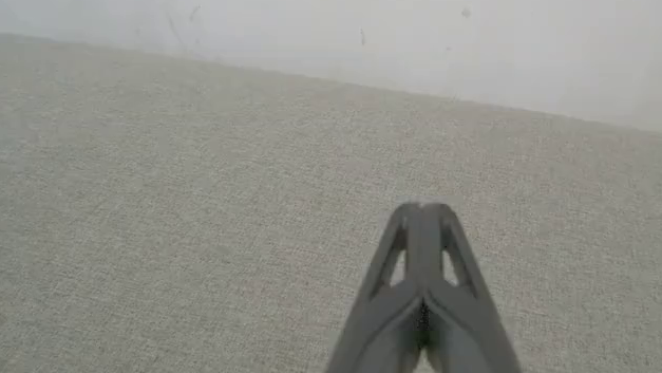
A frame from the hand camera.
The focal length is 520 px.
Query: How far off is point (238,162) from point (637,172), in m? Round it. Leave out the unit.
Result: 0.30
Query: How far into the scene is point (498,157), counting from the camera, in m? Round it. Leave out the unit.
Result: 0.39
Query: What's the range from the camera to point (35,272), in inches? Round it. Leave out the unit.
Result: 12
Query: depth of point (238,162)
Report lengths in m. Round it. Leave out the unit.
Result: 0.39
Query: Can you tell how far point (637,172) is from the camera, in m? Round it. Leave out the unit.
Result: 0.37
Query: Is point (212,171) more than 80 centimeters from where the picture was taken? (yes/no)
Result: No.
